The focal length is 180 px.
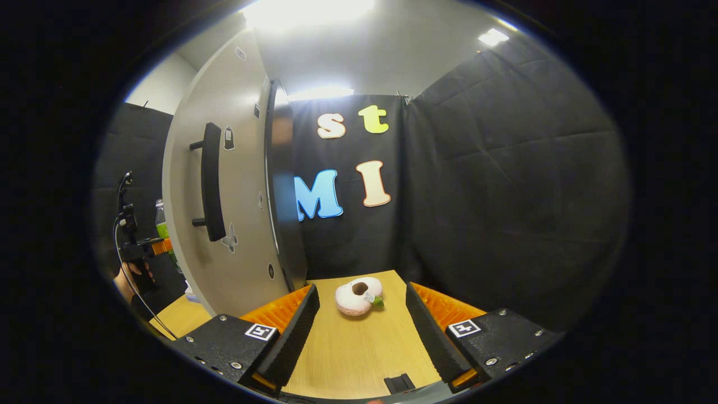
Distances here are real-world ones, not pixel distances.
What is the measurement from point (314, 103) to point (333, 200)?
0.83 m

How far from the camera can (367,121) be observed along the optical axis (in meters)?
1.08

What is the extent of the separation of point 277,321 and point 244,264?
0.679ft

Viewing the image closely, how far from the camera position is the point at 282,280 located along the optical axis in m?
0.41

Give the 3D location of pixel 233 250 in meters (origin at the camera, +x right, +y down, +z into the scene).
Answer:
(-0.189, 0.075, 0.210)

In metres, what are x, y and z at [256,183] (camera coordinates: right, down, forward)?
(-0.231, -0.058, 0.348)

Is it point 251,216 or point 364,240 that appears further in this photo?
point 364,240

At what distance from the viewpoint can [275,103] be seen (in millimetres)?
405

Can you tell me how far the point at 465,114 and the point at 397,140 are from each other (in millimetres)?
508

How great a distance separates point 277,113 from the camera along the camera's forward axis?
44.6cm

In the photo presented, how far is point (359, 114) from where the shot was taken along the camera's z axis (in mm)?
1085

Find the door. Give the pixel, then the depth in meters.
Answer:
(230, 186), 0.231 meters

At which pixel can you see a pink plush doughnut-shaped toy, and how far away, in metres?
[358,295], 0.557 metres

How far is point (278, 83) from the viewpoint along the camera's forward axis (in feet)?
1.32

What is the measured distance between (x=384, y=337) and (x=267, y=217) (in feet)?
1.73

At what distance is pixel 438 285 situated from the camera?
2.643 ft

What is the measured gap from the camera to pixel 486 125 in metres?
0.54

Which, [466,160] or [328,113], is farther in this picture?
[328,113]

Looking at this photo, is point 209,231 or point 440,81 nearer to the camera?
point 209,231
